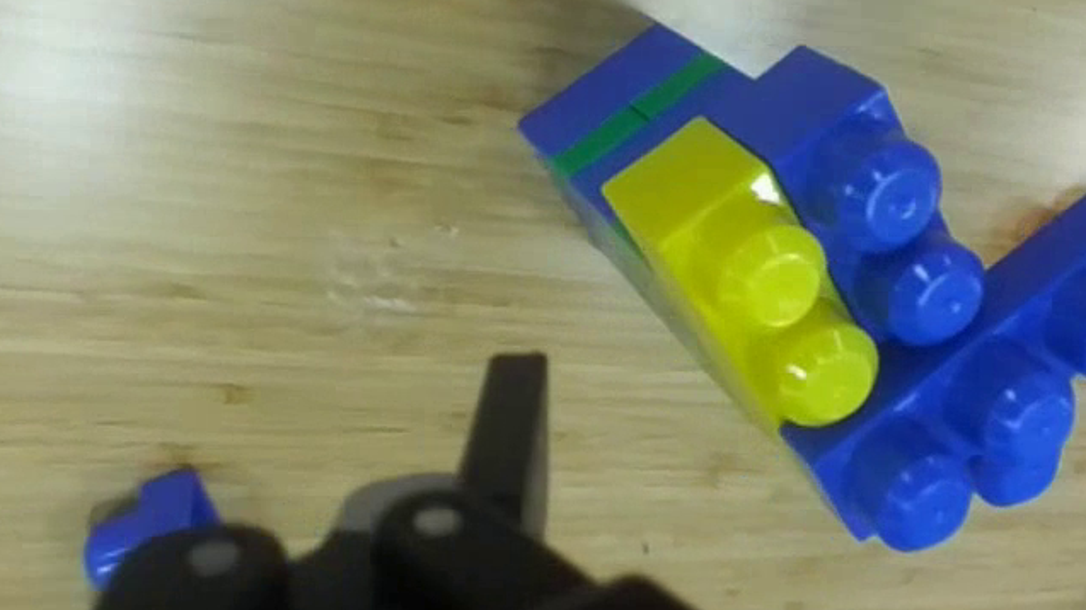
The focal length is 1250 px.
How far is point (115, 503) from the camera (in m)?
0.42
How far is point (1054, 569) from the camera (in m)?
0.65
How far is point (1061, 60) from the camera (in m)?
0.52
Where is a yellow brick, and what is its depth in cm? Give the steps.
Position in the image: (727, 244)
Endpoints: (658, 145), (839, 418)
Size in the image = √((839 − 658)² + (418 − 145)²) = 328 px
Real size ≈ 7.8 cm
Depth = focal length × real size / size in the image = 1250 × 7.8 / 328 = 29.7 cm
